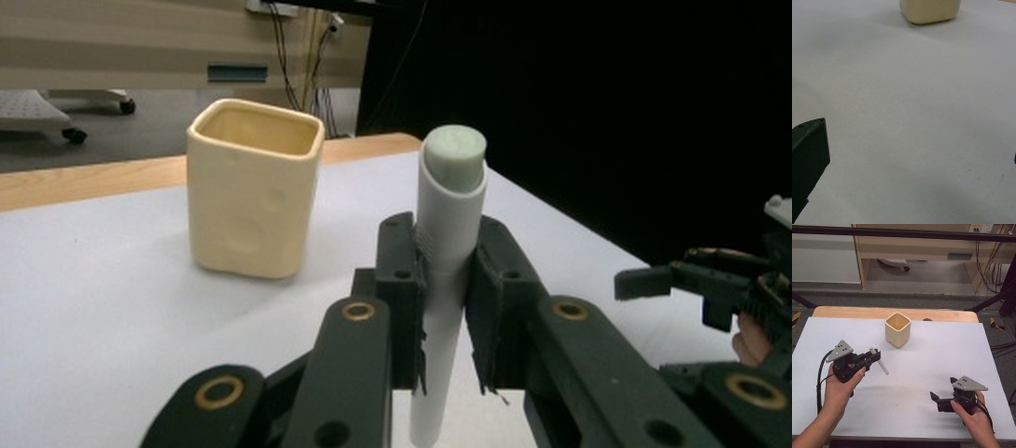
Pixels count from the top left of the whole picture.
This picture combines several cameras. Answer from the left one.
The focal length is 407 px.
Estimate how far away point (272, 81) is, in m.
1.520
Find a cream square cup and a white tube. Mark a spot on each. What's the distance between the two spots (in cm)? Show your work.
Cream square cup: pixel (252, 187), depth ≈ 25.8 cm
White tube: pixel (449, 232), depth ≈ 8.6 cm
Gap in the image plane ≈ 10.6 cm
Depth gap = 25.8 - 8.6 = 17.2 cm
Total distance = √(gap in the image plane² + depth gap²) = √(10.6² + 17.2²) = 20.2 cm
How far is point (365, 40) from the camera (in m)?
1.674
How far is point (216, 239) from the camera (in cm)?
28.2
